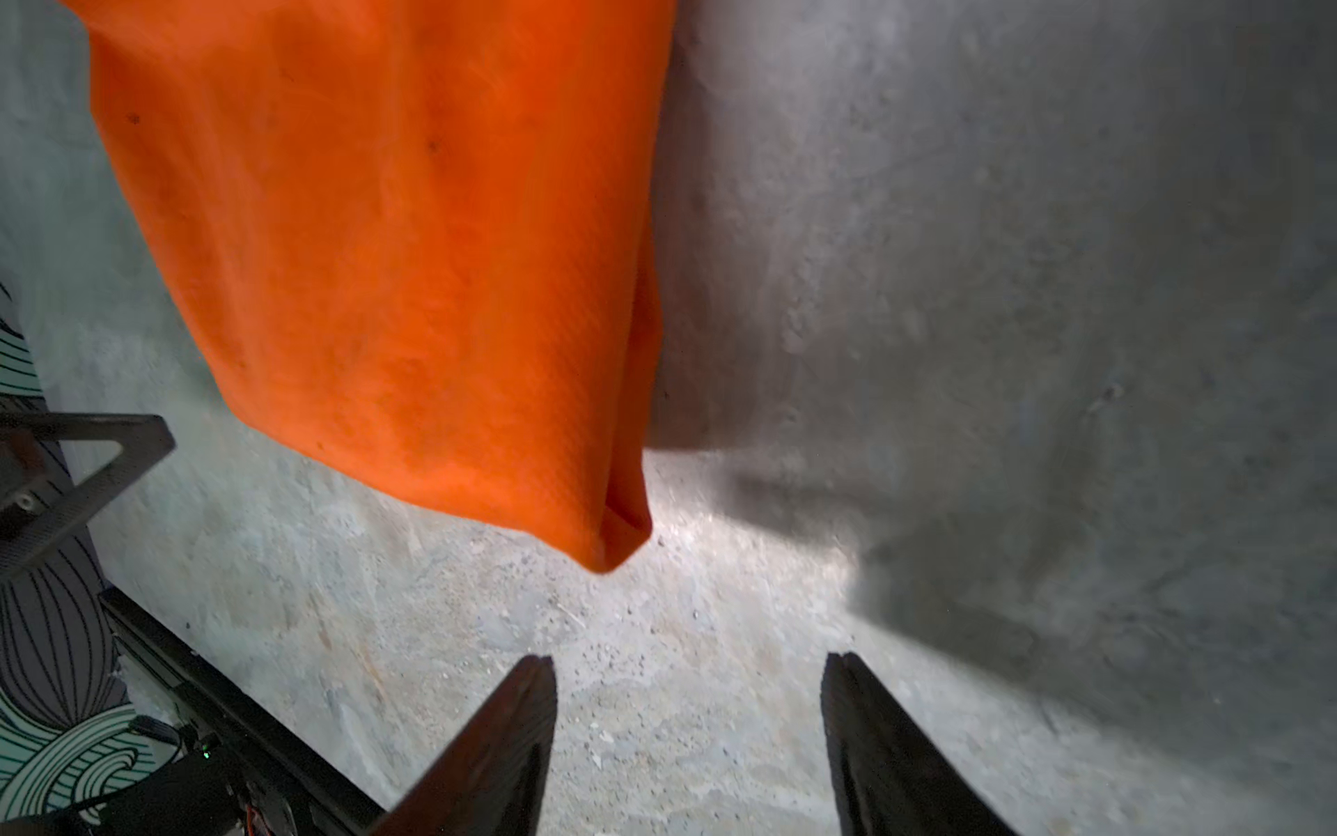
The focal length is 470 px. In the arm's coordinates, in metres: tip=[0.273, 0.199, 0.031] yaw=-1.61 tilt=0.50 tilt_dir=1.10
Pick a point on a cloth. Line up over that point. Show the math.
Cloth: at (383, 166)
Spot straight below the gripper: (731, 597)
Offset right in the picture ≈ -0.090 m
Offset up in the picture ≈ 0.099 m
Picture right, in the arm's axes = (cos(yaw), sin(yaw)) = (cos(-1.61), sin(-1.61)) = (-0.039, -0.999)
Picture up, in the arm's axes = (-sin(yaw), cos(yaw)) = (0.999, -0.039)
Move = offset right × picture right + offset up × picture up = -0.090 × (-0.039, -0.999) + 0.099 × (0.999, -0.039) = (0.102, 0.086) m
New position = tip + move = (0.273, 0.199) + (0.102, 0.086) = (0.375, 0.285) m
Length of the move = √(0.102² + 0.086²) = 0.133 m
Lined up already (within 0.02 m)? 0.133 ≥ 0.02, so no
